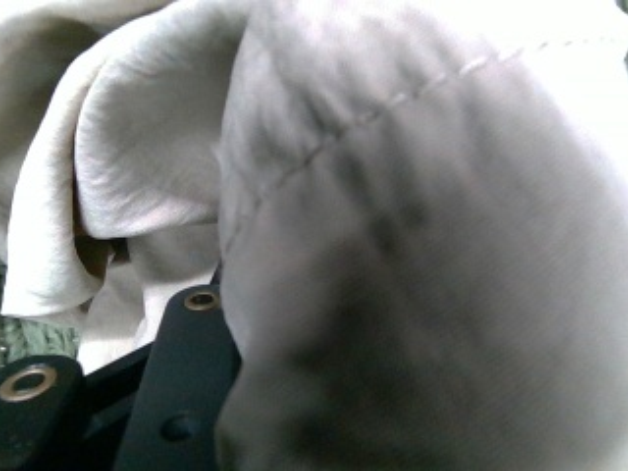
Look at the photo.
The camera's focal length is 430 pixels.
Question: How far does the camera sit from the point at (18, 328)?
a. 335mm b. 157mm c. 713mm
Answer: b.

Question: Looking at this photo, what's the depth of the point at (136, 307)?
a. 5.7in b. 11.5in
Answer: a.

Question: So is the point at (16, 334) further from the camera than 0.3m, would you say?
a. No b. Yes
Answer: a.

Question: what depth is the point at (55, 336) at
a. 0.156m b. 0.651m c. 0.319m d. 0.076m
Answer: a.

